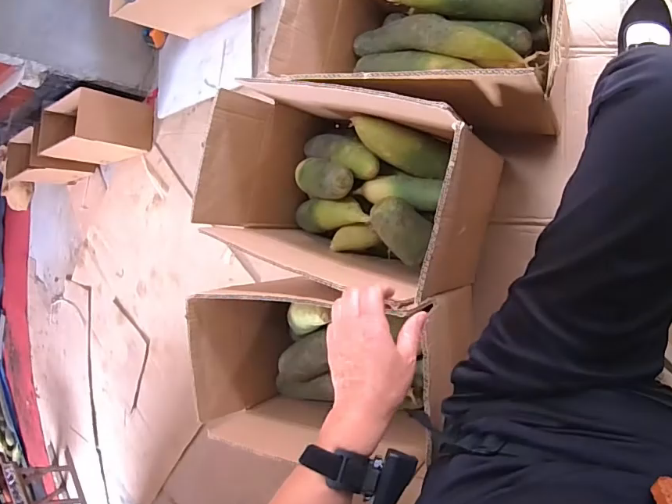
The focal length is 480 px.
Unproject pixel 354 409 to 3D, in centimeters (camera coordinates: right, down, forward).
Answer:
(1.2, 13.6, 40.0)

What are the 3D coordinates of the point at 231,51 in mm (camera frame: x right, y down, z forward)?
(-265, -468, 1062)

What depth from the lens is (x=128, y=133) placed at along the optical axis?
1.115 meters

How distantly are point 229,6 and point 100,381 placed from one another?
1.214 metres

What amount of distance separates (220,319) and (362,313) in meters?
0.338

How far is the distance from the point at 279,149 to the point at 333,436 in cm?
51.0

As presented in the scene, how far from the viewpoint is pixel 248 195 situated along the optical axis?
74.4 cm

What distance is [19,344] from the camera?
1.959m

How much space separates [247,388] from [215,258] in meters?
0.384

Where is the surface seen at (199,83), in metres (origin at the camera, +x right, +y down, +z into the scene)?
(-0.349, -0.403, 1.105)

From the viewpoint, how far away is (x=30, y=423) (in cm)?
192.9

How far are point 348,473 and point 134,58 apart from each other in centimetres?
120.9

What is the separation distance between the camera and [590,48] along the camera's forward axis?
657mm

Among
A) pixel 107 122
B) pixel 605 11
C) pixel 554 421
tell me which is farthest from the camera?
pixel 107 122

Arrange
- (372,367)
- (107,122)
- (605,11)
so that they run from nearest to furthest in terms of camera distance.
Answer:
(372,367), (605,11), (107,122)

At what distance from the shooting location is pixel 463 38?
1.869 feet

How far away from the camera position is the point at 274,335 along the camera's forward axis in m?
0.804

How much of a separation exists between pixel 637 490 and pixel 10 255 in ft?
8.170

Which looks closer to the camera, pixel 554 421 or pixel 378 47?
pixel 554 421

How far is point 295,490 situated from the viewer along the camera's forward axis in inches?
14.50

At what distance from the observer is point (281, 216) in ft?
2.656

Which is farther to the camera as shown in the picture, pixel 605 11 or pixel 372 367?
pixel 605 11

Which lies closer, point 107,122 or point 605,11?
point 605,11
